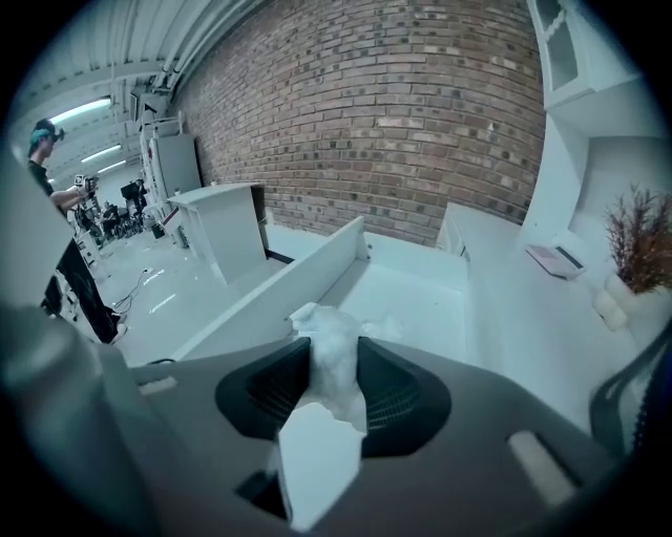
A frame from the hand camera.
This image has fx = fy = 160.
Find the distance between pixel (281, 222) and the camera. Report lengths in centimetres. 133 centimetres
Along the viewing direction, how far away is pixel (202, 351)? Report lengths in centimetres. 12 centimetres
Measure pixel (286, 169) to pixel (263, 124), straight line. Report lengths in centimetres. 44 centimetres
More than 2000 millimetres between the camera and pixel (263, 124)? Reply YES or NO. NO
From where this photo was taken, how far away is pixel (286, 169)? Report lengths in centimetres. 104 centimetres
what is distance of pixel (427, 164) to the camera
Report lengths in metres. 0.63 metres
